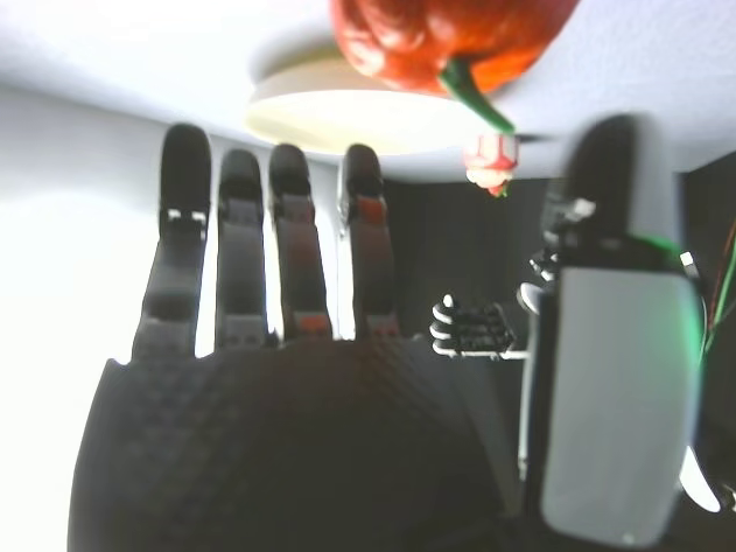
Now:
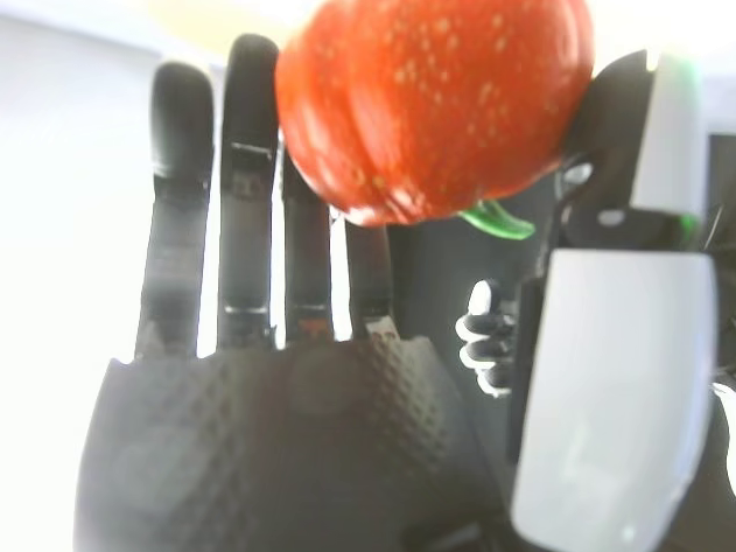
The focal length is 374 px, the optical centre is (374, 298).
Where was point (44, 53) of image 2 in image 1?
[138, 134]
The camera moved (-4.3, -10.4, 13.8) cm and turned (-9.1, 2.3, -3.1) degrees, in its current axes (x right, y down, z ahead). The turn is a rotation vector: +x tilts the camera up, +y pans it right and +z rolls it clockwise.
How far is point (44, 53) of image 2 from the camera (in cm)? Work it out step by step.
Match in image 1: (138, 134)
Lens distortion: too large to triangulate
Estimated depth ≈ 29.0 cm
